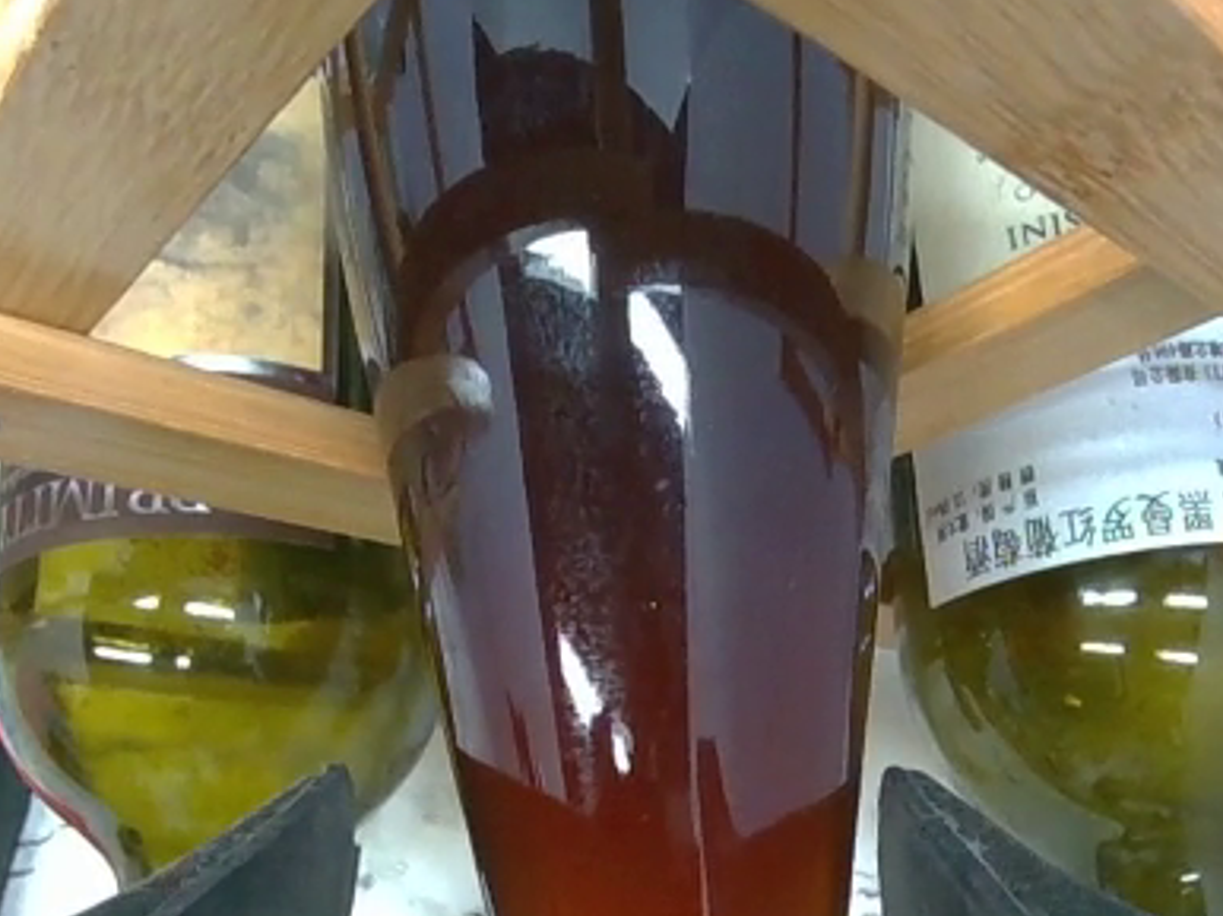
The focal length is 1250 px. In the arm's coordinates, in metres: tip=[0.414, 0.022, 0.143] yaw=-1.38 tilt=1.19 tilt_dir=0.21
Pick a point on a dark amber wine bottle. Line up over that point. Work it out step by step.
Dark amber wine bottle: pixel (625, 207)
Spot straight below the gripper: (610, 805)
Offset right in the image ≈ 0.006 m
Offset up in the image ≈ 0.051 m
Image right, in the arm's axes = (cos(yaw), sin(yaw)) = (cos(-1.38), sin(-1.38)) = (0.190, -0.982)
Image up, in the arm's axes = (-sin(yaw), cos(yaw)) = (0.982, 0.190)
Move = offset right · image right + offset up · image up = 0.006 · (0.190, -0.982) + 0.051 · (0.982, 0.190) = (0.051, 0.004) m
Target = tip + move = (0.414, 0.022) + (0.051, 0.004) = (0.465, 0.026) m
Distance to move = √(0.051² + 0.004²) = 0.051 m
Already lined up (within 0.02 m)? 0.051 ≥ 0.02, so no
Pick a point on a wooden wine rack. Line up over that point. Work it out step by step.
Wooden wine rack: pixel (96, 33)
Spot straight below the gripper: (610, 805)
Offset right in the image ≈ -0.034 m
Offset up in the image ≈ 0.047 m
Image right, in the arm's axes = (cos(yaw), sin(yaw)) = (cos(-1.38), sin(-1.38)) = (0.190, -0.982)
Image up, in the arm's axes = (-sin(yaw), cos(yaw)) = (0.982, 0.190)
Move = offset right · image right + offset up · image up = -0.034 · (0.190, -0.982) + 0.047 · (0.982, 0.190) = (0.040, 0.042) m
Target = tip + move = (0.414, 0.022) + (0.040, 0.042) = (0.454, 0.064) m
Distance to move = √(0.040² + 0.042²) = 0.058 m
Already lined up (within 0.02 m)? 0.058 ≥ 0.02, so no
